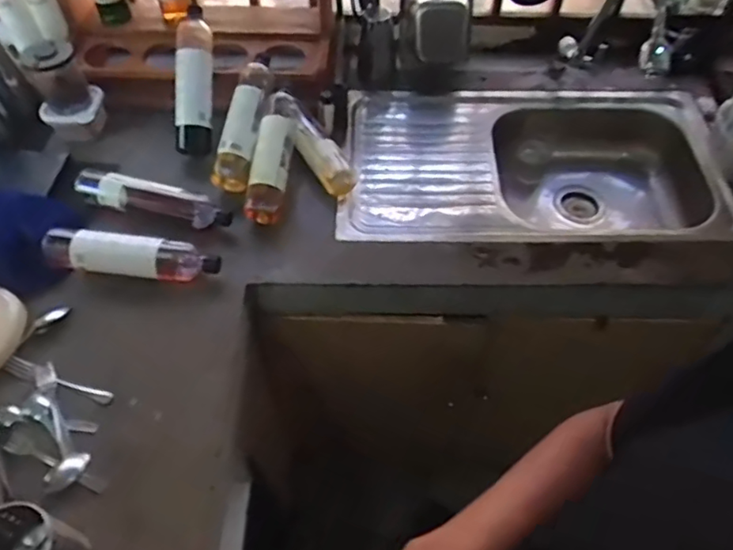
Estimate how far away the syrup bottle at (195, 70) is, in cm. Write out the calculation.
Endpoints: (193, 4), (193, 155)
Actual size ≈ 28.4 cm
Size in pixels = 155 − 4 = 151 px
Focal length ≈ 580 px
Distance from the camera = focal length × actual size / size in pixels = 580 × 28.4 / 151 = 109.1 cm
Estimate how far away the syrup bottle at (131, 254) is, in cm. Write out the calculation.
Endpoints: (40, 245), (221, 266)
Actual size ≈ 29.5 cm
Size in pixels = √((221 − 40)² + (266 − 245)²) = 182 px
Distance from the camera = focal length × actual size / size in pixels = 580 × 29.5 / 182 = 94.0 cm
